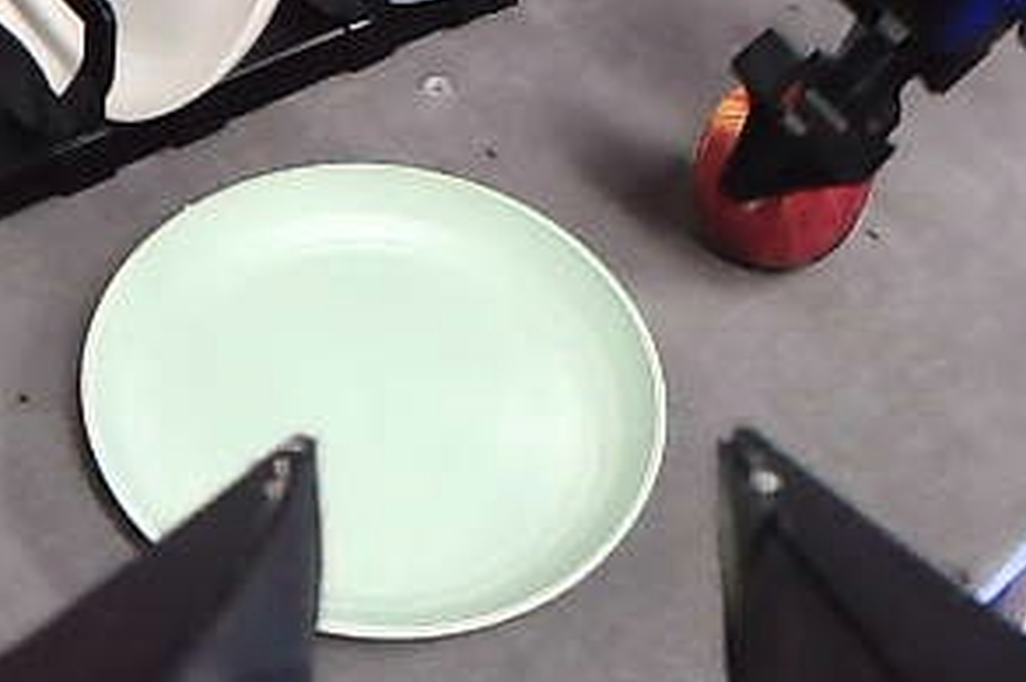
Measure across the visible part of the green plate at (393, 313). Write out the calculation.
Actual span ≈ 19.9 cm
Edge pixels: (127, 259), (628, 525)
Span in pixels = √((628 - 127)² + (525 - 259)²) = 567 px
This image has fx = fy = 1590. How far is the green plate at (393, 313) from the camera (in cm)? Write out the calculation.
Distance = focal length × actual span / span in pixels = 1590 × 19.9 / 567 = 55.8 cm
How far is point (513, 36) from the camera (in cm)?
72.7
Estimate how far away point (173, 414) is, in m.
0.544
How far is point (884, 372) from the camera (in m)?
0.624
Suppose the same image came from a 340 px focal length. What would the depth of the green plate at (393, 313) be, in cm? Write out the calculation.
Distance = focal length × actual span / span in pixels = 340 × 19.9 / 567 = 11.9 cm
